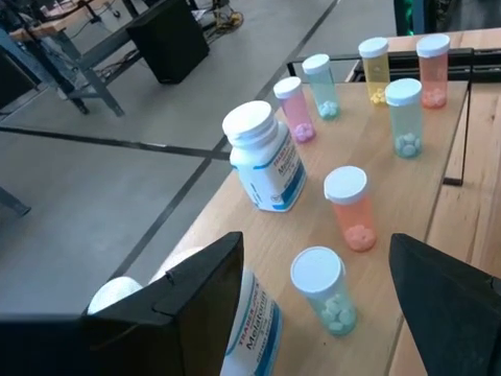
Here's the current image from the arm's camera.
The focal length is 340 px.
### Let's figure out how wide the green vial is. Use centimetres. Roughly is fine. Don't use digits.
two centimetres

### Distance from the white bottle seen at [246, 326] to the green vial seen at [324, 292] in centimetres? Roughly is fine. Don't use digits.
four centimetres

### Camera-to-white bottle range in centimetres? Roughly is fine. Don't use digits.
seventeen centimetres

